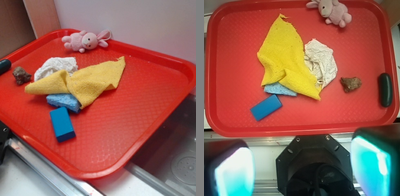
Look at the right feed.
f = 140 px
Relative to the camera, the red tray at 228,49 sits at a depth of 11.7 in.
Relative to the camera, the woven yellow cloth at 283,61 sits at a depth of 11.1 in.
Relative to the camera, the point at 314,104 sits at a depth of 11.4 in.
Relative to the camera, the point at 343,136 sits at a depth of 11.2 in.
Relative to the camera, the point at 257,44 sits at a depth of 11.8 in.
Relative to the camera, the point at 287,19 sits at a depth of 11.8 in.
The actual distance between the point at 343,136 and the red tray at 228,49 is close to 12.5 in.
